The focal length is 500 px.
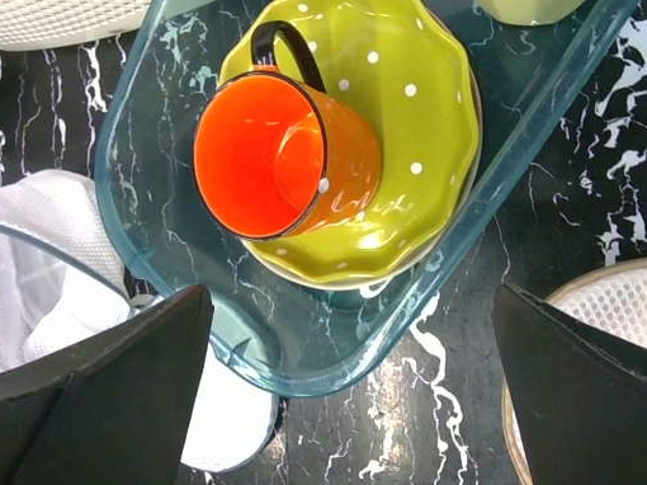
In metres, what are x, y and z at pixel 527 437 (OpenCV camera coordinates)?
(0.050, 0.047, 0.119)

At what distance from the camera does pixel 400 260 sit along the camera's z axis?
308 mm

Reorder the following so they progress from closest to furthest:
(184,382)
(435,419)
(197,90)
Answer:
(184,382) < (435,419) < (197,90)

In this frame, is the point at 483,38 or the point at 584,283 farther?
the point at 483,38

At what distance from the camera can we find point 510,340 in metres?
0.131

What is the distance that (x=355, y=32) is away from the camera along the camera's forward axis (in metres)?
0.322

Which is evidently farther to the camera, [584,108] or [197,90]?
[197,90]

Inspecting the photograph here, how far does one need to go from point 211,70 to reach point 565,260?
30.5 cm

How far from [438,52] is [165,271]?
23.2 cm

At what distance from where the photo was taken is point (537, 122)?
0.221 metres

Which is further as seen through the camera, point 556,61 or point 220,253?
point 220,253

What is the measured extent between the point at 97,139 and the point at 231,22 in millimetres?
180

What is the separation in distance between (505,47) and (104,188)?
0.285m

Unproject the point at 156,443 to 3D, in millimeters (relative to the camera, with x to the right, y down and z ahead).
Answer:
(-36, 44, 112)

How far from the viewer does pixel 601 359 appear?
0.084m

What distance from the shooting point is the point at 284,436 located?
400mm

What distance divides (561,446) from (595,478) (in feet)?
0.045

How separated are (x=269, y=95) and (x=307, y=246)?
4.35 inches

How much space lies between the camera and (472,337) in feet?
1.061

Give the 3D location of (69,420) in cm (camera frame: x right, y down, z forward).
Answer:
(-3.9, 2.8, 7.9)

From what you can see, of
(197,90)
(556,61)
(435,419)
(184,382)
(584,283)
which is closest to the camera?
(184,382)

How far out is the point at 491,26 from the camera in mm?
303

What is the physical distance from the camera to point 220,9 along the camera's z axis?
401 millimetres
